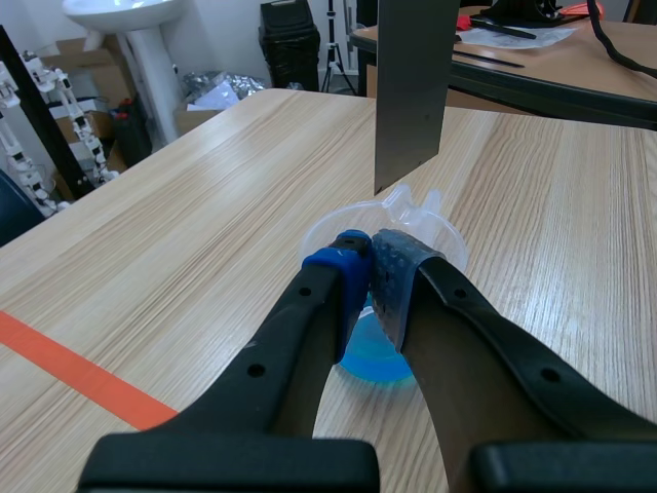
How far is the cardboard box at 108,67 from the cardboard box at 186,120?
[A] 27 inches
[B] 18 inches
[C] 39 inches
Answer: B
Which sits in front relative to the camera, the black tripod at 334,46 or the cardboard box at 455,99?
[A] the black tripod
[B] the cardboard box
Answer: B
